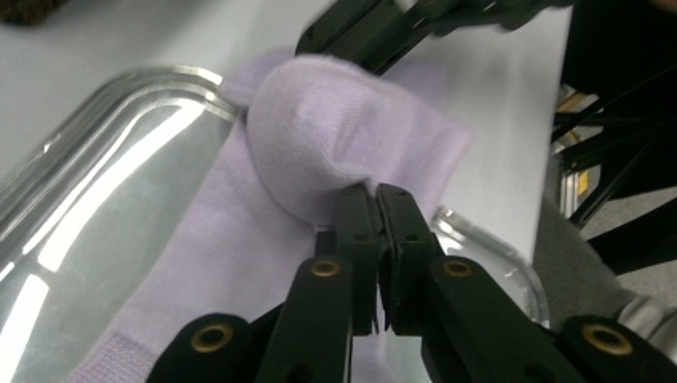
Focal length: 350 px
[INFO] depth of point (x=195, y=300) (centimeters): 10.9
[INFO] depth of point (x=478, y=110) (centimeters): 19.5
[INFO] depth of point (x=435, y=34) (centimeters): 11.4
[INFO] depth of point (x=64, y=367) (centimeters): 9.2
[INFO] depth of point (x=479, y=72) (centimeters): 20.7
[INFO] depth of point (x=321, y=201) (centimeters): 10.3
